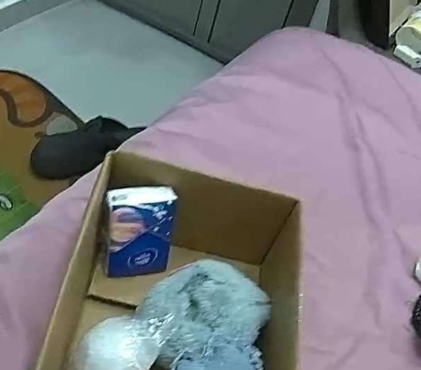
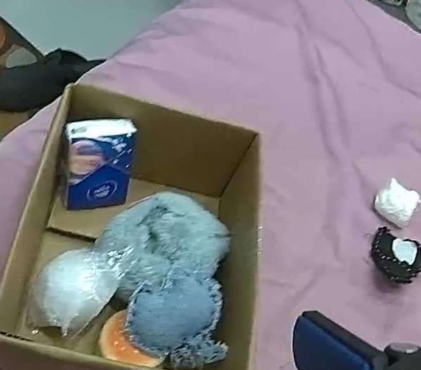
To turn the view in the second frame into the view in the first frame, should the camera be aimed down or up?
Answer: Up.
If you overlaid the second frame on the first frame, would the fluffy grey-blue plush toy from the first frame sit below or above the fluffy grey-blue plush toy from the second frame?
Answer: Below.
